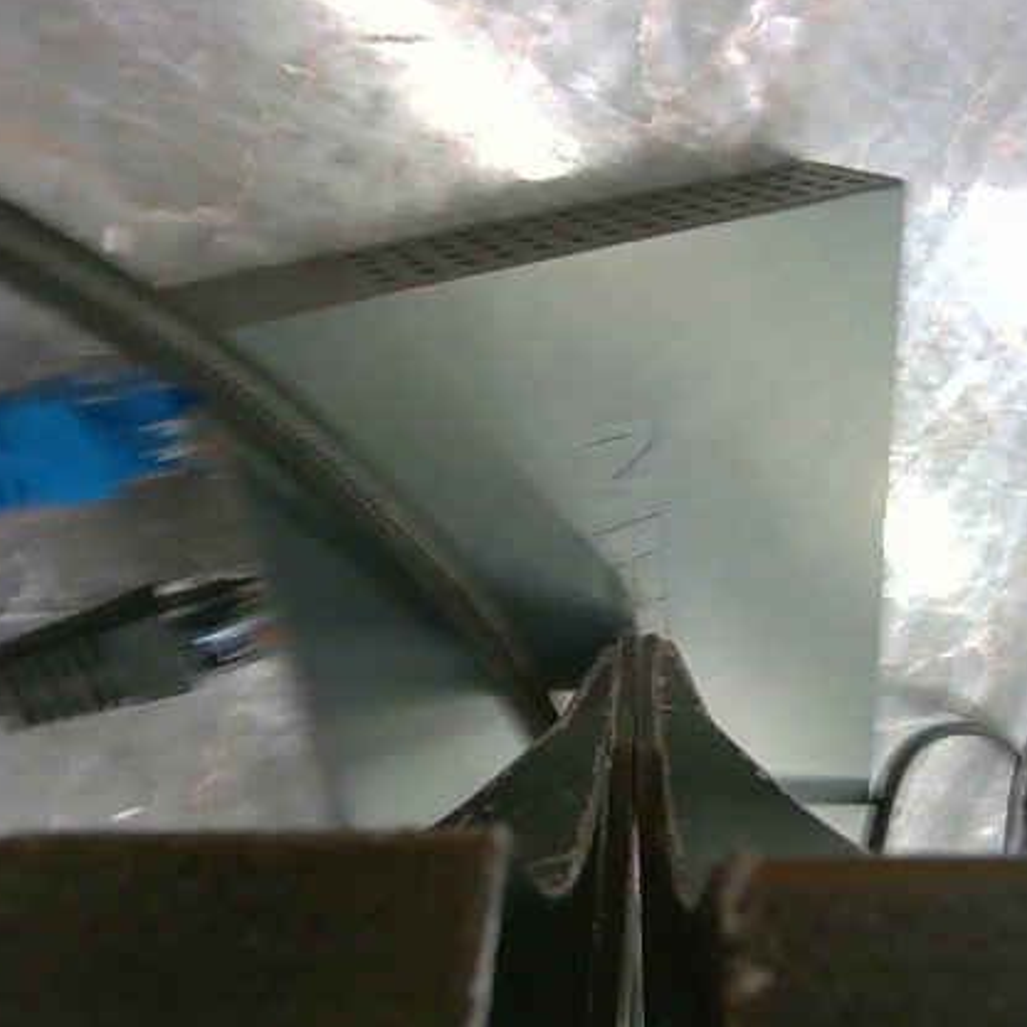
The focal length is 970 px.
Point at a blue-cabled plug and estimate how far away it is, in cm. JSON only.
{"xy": [58, 440], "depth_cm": 10.8}
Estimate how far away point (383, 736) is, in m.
0.137
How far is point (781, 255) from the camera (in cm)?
13.2
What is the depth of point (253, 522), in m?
0.114
